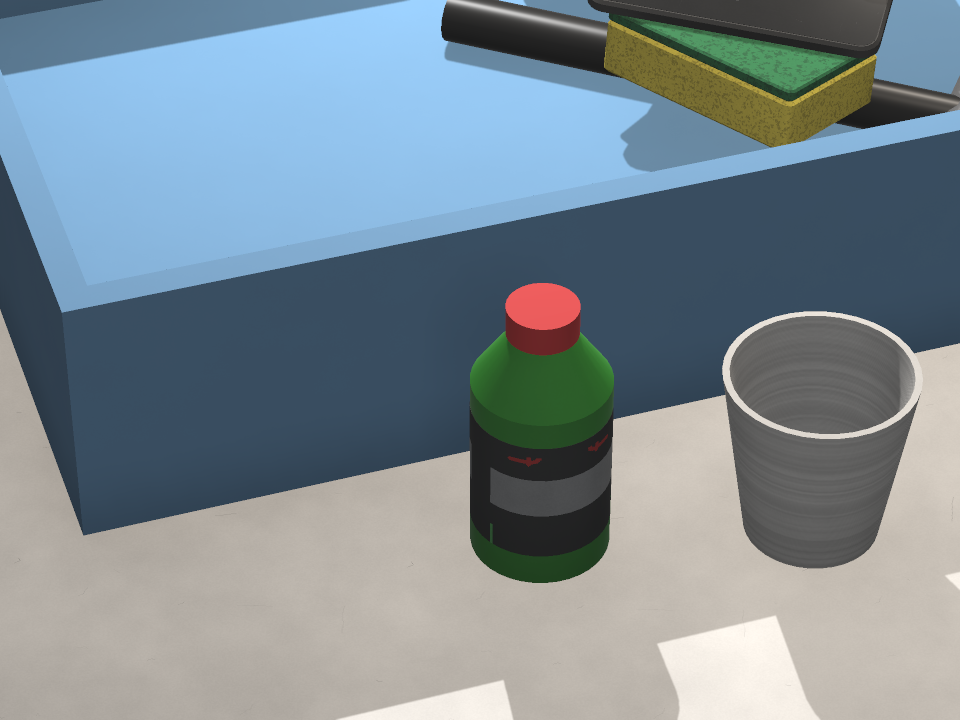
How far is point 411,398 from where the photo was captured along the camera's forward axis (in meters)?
1.492

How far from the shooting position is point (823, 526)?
1443mm

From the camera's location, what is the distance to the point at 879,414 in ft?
4.822

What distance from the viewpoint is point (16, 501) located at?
1496 millimetres

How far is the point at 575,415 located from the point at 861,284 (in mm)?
192

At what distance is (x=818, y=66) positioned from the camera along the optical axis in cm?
163.8

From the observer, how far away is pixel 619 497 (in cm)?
149.8

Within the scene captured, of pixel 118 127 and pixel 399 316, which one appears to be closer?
pixel 399 316

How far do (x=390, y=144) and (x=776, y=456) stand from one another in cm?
34.6

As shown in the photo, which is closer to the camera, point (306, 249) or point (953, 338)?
point (306, 249)

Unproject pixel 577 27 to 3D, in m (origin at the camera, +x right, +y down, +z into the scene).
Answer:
(0.048, -0.163, 1.723)

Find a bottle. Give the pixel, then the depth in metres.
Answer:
[541,442], 1.408 metres

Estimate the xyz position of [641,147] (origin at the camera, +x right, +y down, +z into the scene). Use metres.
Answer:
(0.077, -0.102, 1.688)

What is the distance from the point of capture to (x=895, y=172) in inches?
59.14

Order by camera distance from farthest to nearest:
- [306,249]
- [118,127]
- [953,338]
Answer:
1. [118,127]
2. [953,338]
3. [306,249]

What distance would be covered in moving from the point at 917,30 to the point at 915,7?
0.021 metres

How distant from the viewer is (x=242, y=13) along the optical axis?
69.95 inches

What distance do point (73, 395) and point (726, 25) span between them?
0.397 m
